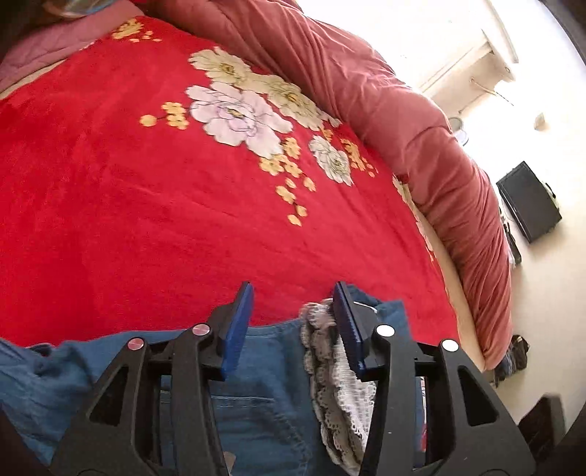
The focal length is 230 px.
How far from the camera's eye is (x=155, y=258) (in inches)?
4.97

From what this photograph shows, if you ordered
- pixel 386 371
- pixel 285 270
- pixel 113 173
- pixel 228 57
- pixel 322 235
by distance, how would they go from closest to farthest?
1. pixel 386 371
2. pixel 113 173
3. pixel 285 270
4. pixel 322 235
5. pixel 228 57

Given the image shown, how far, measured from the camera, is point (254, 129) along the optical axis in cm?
27.0

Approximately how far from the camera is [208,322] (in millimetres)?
83

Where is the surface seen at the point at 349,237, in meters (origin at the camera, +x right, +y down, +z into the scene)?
(0.076, 0.005, 0.292)

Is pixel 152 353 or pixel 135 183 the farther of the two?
pixel 135 183

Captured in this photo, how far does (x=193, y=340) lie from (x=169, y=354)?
0.039 ft

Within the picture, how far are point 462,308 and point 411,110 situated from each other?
65.6cm

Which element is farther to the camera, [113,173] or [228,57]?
[228,57]

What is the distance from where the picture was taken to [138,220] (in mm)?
129

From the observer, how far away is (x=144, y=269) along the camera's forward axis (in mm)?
118

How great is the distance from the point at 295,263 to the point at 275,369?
3.94 inches

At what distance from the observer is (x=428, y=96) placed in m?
2.203

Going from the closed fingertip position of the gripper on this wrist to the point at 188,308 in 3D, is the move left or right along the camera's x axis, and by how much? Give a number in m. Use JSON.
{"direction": "left", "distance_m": 0.065}

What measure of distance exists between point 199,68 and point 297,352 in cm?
40.1

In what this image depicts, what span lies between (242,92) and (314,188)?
19.8cm

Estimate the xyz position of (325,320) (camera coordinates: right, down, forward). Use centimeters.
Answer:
(2.2, 5.7, 13.9)

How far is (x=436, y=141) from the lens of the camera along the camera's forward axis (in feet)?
1.909

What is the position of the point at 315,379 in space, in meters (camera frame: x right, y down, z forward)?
(0.015, 0.096, 0.125)

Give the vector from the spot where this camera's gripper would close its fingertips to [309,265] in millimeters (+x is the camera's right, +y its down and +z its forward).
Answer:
(16, -4, 81)

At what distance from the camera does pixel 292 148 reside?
11.95 inches

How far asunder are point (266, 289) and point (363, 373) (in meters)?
0.114

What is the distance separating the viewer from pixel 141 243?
0.124 m

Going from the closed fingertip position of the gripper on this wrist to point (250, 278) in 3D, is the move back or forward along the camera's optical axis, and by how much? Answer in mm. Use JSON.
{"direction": "forward", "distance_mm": 34}

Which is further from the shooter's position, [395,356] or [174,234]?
[174,234]

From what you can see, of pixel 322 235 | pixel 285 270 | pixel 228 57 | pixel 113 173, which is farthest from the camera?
pixel 228 57

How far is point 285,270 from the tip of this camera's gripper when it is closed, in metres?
0.060
